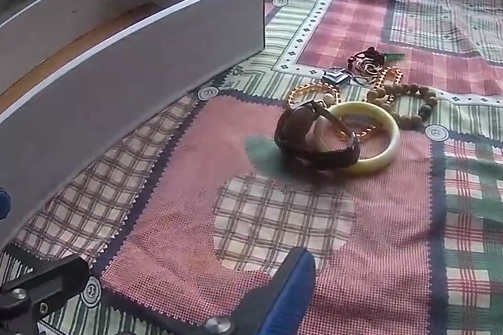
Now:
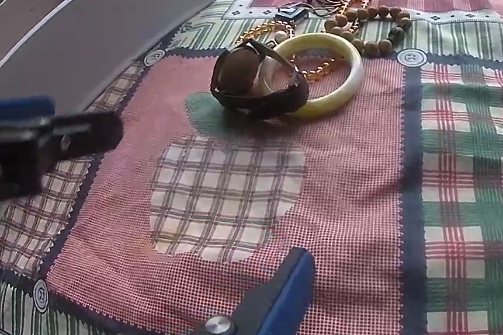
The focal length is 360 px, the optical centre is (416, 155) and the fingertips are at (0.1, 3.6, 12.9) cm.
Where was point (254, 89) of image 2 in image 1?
[308, 142]
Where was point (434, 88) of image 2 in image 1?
[455, 161]
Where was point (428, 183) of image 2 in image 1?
[449, 235]
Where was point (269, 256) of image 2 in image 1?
[327, 280]
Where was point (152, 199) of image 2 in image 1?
[216, 222]
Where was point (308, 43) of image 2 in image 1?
[354, 110]
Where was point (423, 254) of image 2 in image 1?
[446, 287]
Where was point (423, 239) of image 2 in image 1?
[446, 276]
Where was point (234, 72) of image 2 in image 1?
[295, 126]
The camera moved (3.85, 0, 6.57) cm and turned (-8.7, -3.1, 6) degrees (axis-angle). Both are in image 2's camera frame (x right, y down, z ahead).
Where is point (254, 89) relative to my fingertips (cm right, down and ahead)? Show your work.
Same point in image 1: (308, 142)
Lens distortion: too large to triangulate
Depth ~ 23.7 cm
Right of the camera ~ -11.6 cm
Down from the camera ~ -4.8 cm
Offset = (right, down, depth) - fingertips = (-11.6, -4.8, 23.7) - (0.1, 3.6, 12.9) = (-11.7, -8.4, 10.8) cm
Between the fingers? no
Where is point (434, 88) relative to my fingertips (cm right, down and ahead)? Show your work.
Same point in image 1: (455, 161)
Lens distortion: small
Without the rotation = (455, 161) rotated by (8.7, 3.1, -6) degrees = (473, 101)
Parallax in x = 473 - 434 = 39 px
Pixels from centre = 473 - 416 = 57 px
Depth = (focal length * move right - pixels from centre * move ahead) / parallax = (360 * 3.85 - 57 * 6.57) / 39 = (1386 - 374.49) / 39 = 1011.51 / 39 = 25.9 cm
Right of the camera ~ 1.4 cm
Down from the camera ~ -4.9 cm
Offset = (right, down, depth) - fingertips = (1.4, -4.9, 25.9) - (0.1, 3.6, 12.9) = (1.3, -8.5, 13.0) cm
Between the fingers? no
